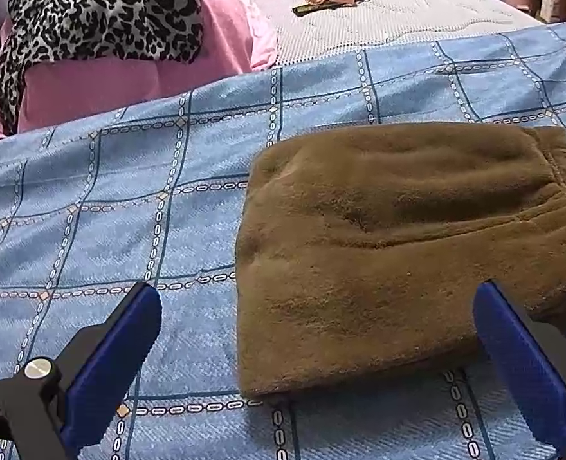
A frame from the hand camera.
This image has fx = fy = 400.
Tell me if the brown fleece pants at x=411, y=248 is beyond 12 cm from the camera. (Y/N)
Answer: Y.
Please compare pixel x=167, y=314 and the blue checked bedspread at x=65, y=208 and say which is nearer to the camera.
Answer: Pixel x=167, y=314 is nearer the lens.
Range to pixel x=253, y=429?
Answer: The depth is 27.3 cm.
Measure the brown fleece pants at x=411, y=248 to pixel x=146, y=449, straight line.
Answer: Looks like 25.7 cm.
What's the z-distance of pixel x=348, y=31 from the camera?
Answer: Pixel x=348, y=31 sits about 112.7 cm away.
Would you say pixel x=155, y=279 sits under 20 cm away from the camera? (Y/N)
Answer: N.
